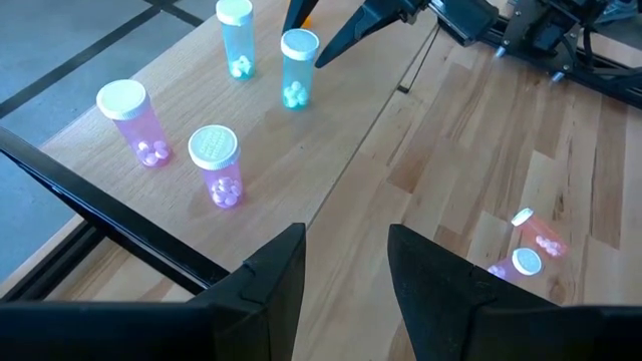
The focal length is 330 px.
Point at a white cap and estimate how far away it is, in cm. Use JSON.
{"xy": [213, 145], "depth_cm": 17.5}
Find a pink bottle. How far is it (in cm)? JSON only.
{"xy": [123, 101], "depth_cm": 18.3}
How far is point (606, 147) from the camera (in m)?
0.499
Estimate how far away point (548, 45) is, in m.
0.552
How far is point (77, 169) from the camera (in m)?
0.225
